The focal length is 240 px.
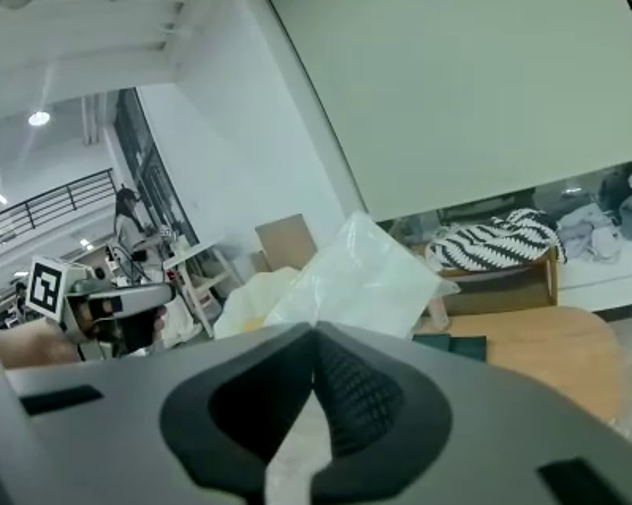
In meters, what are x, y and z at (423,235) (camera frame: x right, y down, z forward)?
(0.897, -0.127, 1.898)

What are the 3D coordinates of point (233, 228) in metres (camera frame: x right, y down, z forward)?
(-0.848, -0.230, 2.388)

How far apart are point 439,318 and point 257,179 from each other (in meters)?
1.542

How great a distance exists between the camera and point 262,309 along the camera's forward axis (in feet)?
6.370

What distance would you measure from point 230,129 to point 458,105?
1.611 metres

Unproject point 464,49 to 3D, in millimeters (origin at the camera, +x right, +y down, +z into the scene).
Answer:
(707, -911, 756)

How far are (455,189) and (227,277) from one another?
2079mm

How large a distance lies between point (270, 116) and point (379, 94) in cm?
71.7

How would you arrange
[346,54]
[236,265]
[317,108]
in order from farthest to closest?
[236,265] → [317,108] → [346,54]

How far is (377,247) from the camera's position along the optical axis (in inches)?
5.34

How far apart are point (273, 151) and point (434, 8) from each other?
4.199 feet

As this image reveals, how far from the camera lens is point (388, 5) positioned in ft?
2.621

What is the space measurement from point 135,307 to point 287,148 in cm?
140.1

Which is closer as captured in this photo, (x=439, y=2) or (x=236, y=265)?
(x=439, y=2)

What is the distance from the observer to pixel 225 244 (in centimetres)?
267.5

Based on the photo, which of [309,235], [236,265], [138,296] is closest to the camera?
[138,296]

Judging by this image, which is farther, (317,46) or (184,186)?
(184,186)

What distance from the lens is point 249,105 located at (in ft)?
4.720

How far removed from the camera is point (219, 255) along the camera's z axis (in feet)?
7.118

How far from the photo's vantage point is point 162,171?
3571mm

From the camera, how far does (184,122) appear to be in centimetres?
205.2

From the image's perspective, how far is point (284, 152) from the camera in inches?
58.06

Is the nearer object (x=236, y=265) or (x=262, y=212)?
(x=262, y=212)
